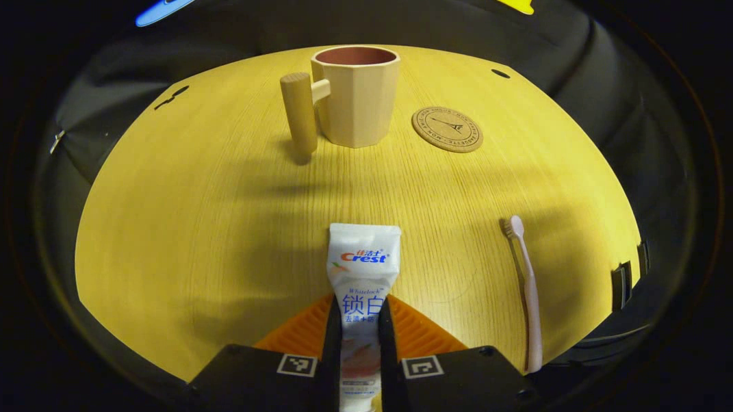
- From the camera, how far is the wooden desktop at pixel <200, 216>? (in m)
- Estimated at 0.170 m.
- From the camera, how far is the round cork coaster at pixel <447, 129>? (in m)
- Estimated at 0.233 m.
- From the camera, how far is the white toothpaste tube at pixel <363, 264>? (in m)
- Estimated at 0.136 m.
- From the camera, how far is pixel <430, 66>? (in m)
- Estimated at 0.348 m.
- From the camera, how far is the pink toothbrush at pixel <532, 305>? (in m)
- Estimated at 0.130 m.
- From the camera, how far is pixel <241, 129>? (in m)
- Estimated at 0.231 m.
